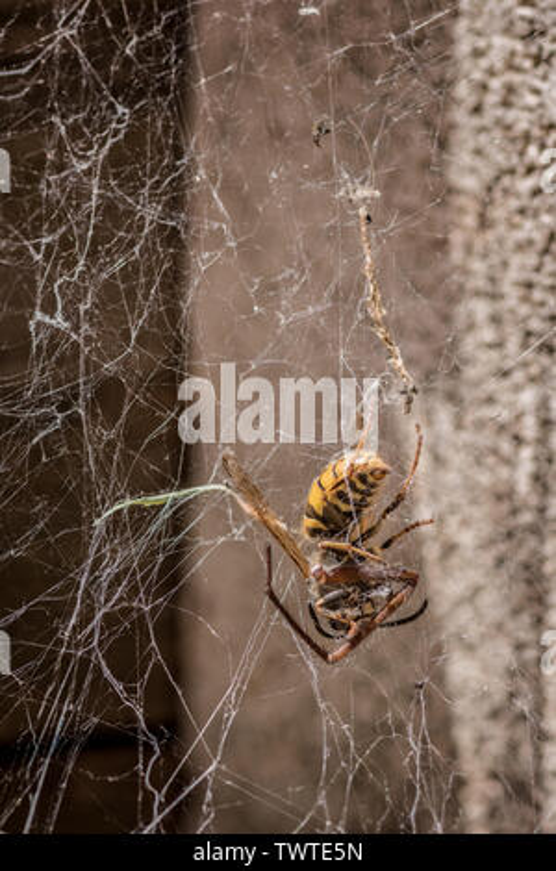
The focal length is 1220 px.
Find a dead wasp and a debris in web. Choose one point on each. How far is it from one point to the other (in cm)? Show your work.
Dead wasp: pixel (341, 547), depth ≈ 9.3 cm
Debris in web: pixel (377, 299), depth ≈ 10.2 cm
Offset in the image plane ≈ 2.0 cm
Depth offset = 10.2 − 9.3 = 0.9 cm
Straight-line distance = √(offset in the image plane² + depth offset²) = √(2.0² + 0.9²) = 2.2 cm
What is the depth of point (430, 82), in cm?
10.2
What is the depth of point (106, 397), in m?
0.103
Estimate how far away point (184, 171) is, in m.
0.107
